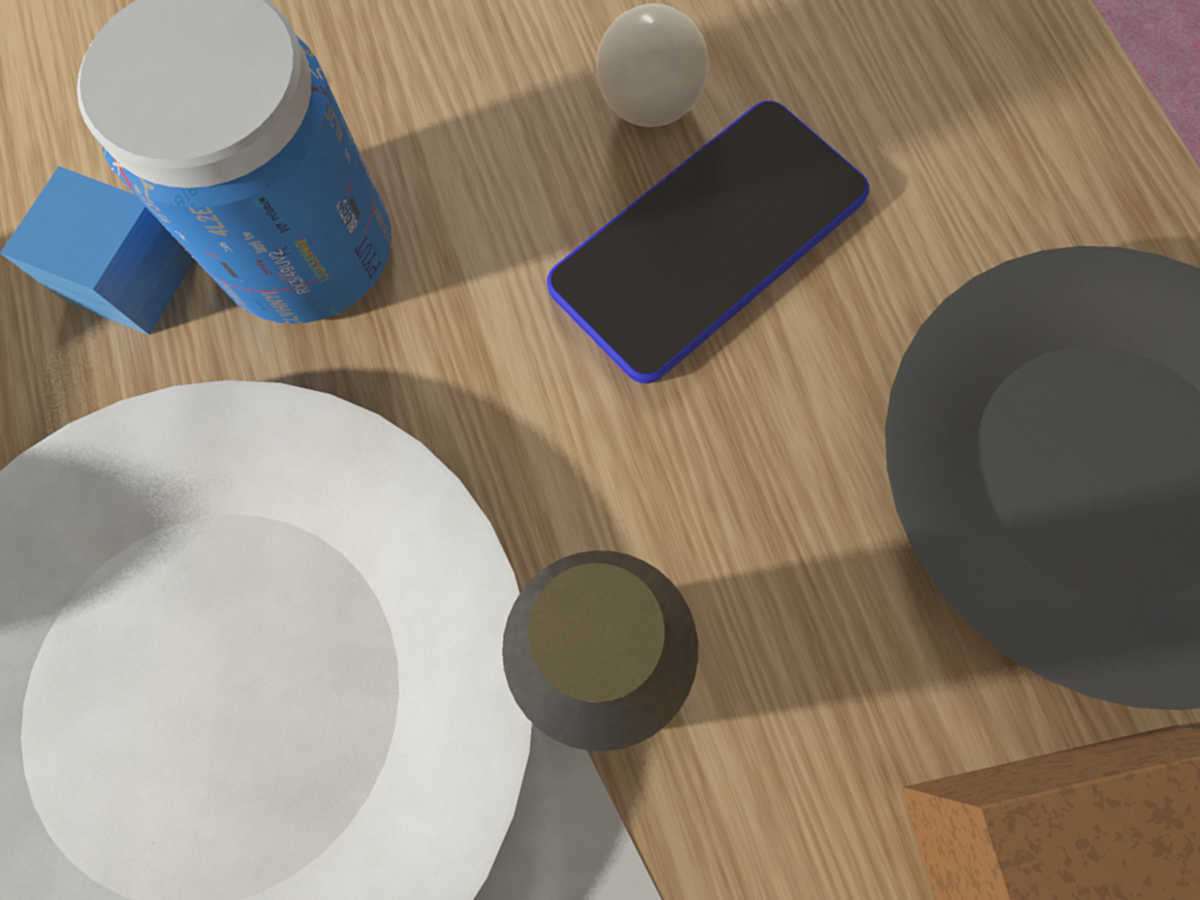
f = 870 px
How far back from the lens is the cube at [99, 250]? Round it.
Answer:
37 cm
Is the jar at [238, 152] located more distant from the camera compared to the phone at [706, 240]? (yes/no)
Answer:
no
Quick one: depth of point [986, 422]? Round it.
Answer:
38 cm
